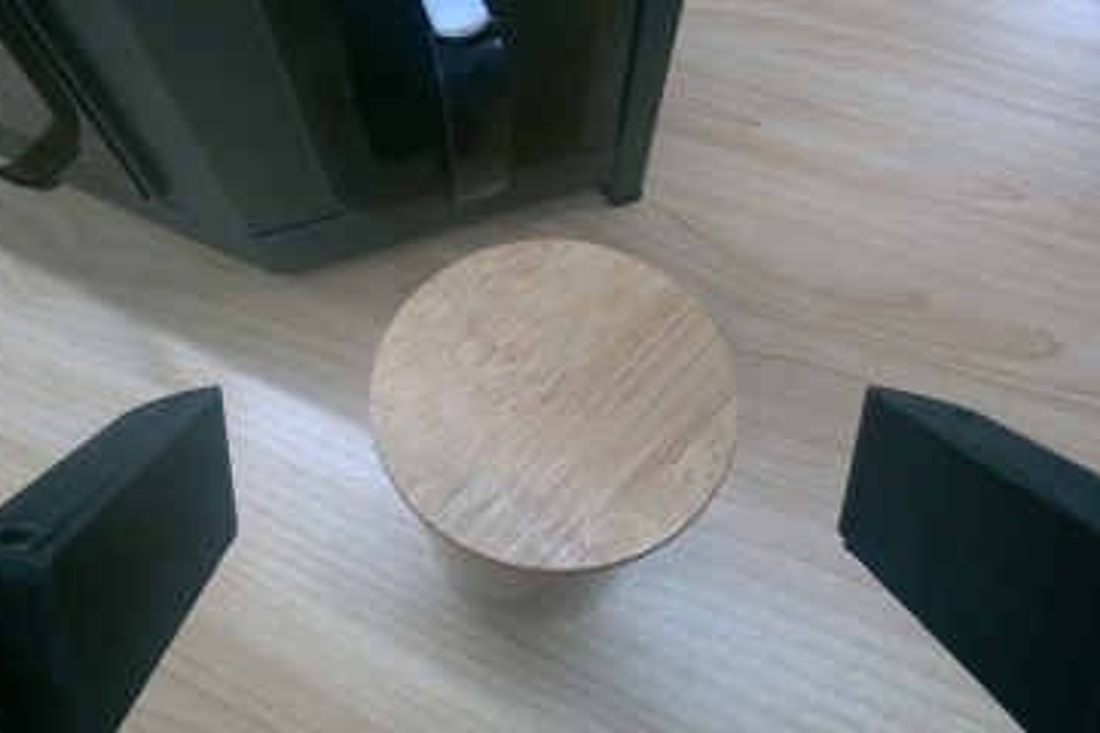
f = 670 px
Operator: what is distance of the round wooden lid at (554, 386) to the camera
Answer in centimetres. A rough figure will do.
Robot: 11
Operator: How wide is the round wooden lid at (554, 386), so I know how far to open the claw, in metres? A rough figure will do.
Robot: 0.06
